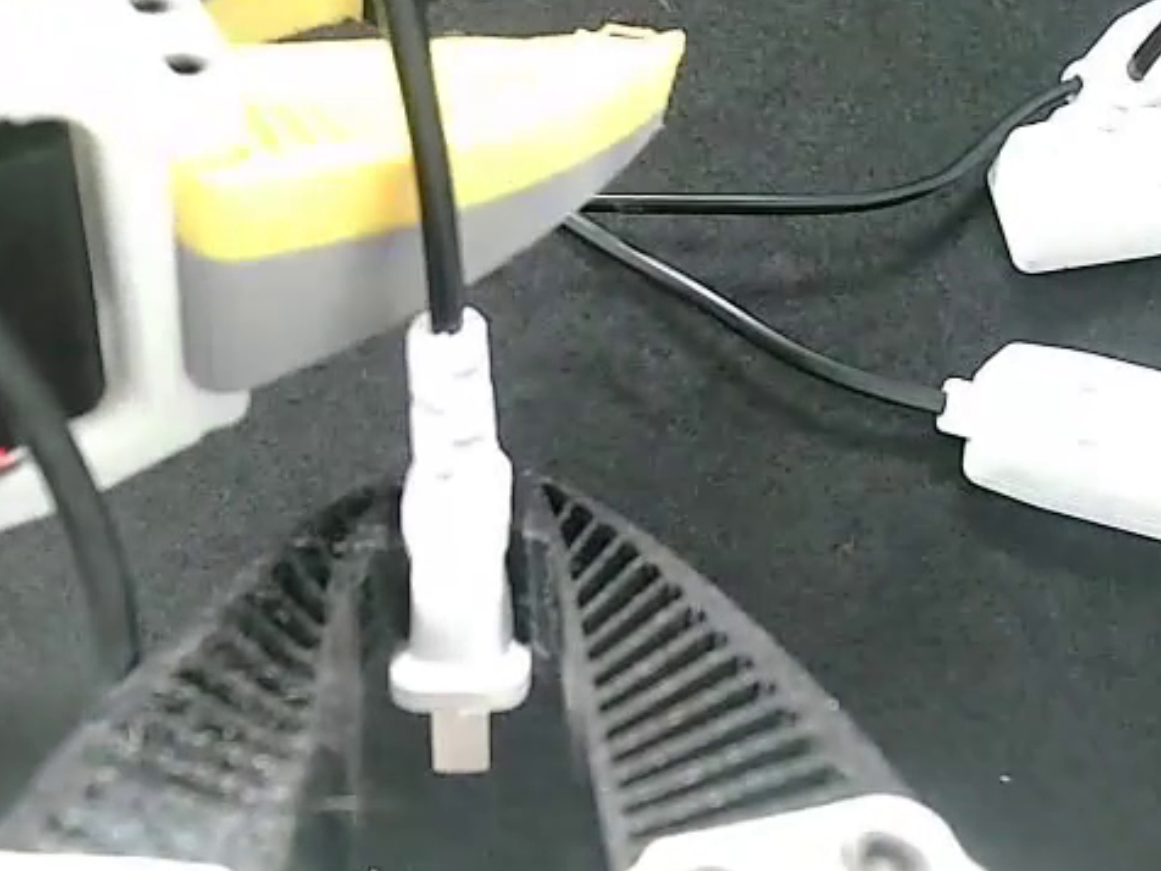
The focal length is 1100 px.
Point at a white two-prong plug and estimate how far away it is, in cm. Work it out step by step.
Pixel: (457, 601)
Opposite edges: (460, 330), (460, 772)
Apparent span = 772 − 330 = 442 px
Actual span ≈ 4.9 cm
Distance from the camera = focal length × actual span / apparent span = 1100 × 4.9 / 442 = 12.2 cm
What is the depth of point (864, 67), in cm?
27.7
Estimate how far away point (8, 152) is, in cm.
8.6
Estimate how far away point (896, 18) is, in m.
0.283
